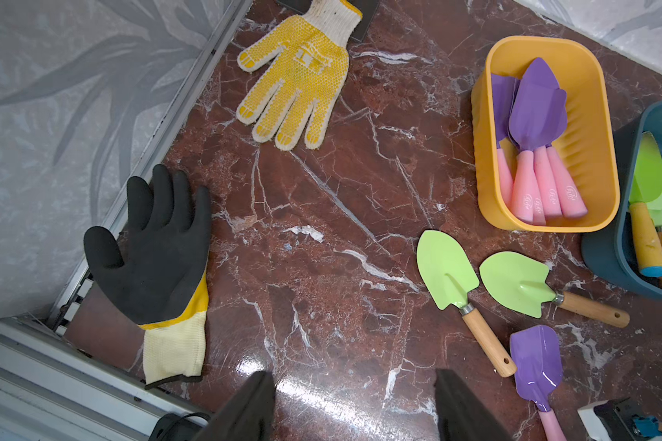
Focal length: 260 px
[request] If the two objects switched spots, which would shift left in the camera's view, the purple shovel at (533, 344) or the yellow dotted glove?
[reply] the purple shovel
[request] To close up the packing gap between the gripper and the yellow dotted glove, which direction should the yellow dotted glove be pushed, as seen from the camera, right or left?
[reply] right
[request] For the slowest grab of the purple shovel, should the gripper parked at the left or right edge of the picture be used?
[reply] left
